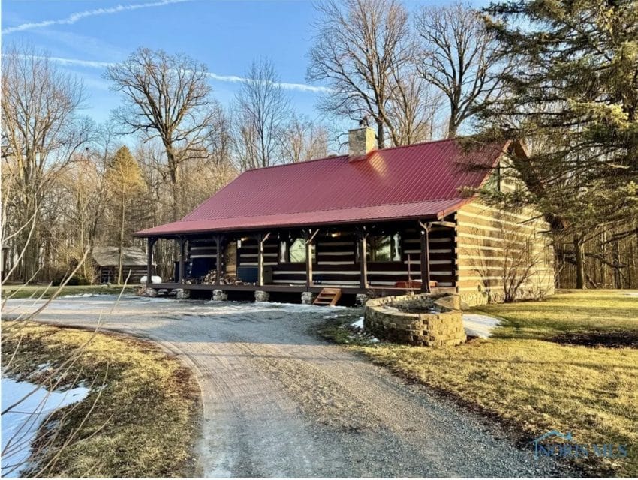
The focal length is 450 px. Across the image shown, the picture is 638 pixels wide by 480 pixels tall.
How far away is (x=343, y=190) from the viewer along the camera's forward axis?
17.6 metres

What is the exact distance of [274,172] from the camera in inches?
870

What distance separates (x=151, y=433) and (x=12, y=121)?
2547 centimetres

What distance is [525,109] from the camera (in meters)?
9.06

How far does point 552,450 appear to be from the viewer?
12.7 feet

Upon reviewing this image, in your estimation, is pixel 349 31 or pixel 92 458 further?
pixel 349 31

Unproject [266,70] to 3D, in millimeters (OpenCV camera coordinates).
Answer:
(-4138, -13487, 35781)

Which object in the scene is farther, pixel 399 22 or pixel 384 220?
pixel 399 22

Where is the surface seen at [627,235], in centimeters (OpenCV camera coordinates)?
(573, -8, 839)

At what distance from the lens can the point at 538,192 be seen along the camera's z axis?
8.52m

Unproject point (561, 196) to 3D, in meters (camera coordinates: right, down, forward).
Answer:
(4.44, -0.80, 8.24)

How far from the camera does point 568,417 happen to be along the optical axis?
14.8ft

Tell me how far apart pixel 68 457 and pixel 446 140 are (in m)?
16.7

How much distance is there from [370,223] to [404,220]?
1150 millimetres

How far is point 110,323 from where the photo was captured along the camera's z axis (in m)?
11.0

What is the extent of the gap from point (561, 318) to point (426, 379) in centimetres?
725

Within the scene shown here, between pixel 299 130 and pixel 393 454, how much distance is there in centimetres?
3426

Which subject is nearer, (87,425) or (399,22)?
(87,425)

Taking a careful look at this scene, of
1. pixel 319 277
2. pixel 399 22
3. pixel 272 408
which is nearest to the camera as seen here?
pixel 272 408

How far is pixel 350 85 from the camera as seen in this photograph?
2994 centimetres

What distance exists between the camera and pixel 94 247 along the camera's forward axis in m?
30.8

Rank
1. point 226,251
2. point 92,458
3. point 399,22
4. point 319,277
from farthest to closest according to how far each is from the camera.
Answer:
point 399,22 > point 226,251 > point 319,277 > point 92,458

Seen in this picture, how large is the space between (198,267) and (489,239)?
12.5 m
